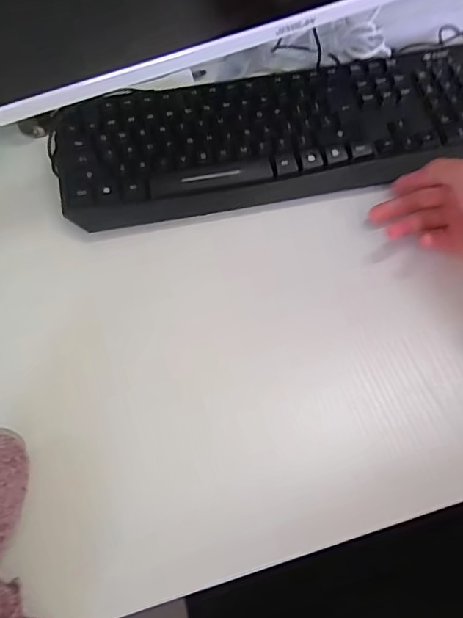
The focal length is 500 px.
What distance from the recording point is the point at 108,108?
48.0 cm

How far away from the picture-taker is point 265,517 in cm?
45.8

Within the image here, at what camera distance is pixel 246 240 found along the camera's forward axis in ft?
1.552

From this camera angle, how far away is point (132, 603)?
1.340 ft

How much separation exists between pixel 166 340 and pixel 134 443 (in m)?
0.100

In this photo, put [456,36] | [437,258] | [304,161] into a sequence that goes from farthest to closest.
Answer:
1. [456,36]
2. [304,161]
3. [437,258]

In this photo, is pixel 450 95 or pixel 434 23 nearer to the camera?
pixel 450 95

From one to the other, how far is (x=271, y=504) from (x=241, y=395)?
0.102 m

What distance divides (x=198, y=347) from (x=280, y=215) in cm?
14.8

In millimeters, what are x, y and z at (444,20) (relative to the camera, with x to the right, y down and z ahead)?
(245, -333, 583)

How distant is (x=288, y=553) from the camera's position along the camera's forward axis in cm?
44.7

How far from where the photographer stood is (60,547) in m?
0.399

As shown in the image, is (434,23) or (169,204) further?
(434,23)

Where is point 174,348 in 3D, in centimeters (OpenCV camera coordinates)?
(-5.6, 3.8, 48.0)

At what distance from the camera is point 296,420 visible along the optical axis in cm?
47.4

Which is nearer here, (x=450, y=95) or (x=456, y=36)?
(x=450, y=95)

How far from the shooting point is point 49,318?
0.436 metres

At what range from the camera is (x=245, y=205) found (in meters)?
0.461

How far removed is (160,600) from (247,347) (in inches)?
9.05

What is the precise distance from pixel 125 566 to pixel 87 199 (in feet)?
1.051

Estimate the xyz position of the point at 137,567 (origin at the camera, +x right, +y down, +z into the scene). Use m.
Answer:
(-0.081, 0.221, 0.423)

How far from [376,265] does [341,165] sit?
100 mm

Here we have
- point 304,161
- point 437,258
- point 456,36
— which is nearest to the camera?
point 437,258
